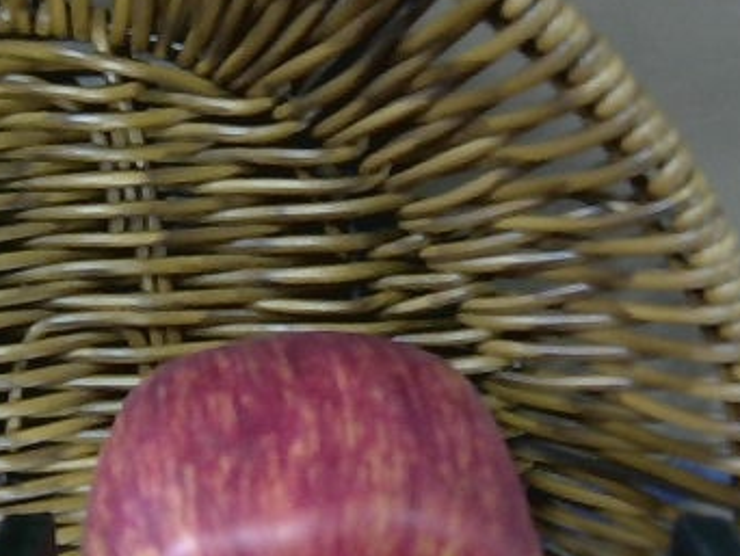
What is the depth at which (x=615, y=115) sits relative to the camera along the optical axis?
0.474 feet

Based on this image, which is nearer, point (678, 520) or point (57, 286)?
point (678, 520)

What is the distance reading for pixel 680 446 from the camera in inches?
6.79

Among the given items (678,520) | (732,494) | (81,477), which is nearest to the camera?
(678,520)

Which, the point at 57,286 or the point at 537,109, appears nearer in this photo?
the point at 537,109

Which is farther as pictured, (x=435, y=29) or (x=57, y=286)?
(x=57, y=286)

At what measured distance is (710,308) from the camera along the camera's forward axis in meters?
0.16

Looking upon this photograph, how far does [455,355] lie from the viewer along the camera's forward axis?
19.0 cm

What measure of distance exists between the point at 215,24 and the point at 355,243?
46mm

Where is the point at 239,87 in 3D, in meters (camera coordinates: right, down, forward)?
(-0.022, -0.033, 0.170)

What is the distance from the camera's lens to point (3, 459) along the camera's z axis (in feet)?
0.61

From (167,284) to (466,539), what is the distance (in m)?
0.08

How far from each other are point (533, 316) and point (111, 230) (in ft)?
0.25

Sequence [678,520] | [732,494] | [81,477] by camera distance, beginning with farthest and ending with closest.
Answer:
[81,477] → [732,494] → [678,520]

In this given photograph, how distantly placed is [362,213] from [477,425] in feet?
0.16

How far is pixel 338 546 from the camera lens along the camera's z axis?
0.13m

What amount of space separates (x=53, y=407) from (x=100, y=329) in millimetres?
17

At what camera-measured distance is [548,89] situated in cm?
14.9

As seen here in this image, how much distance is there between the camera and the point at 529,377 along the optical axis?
18.5 cm

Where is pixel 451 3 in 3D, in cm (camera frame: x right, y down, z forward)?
(1.1, -3.9, 14.2)

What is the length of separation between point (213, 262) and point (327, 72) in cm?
4.0

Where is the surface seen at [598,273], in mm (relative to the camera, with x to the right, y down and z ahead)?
(36, -1, 166)

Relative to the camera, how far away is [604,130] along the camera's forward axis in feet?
0.48
